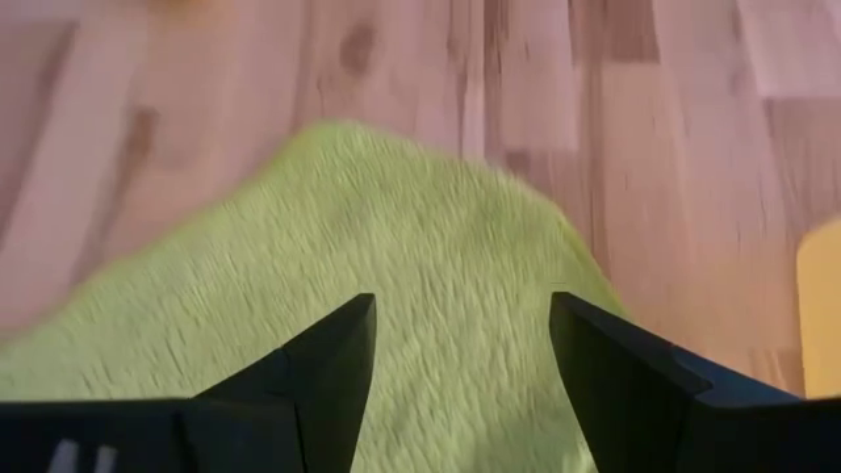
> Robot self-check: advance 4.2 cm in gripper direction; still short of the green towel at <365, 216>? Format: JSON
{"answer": true}
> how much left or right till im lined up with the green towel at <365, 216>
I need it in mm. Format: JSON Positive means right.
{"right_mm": -39}
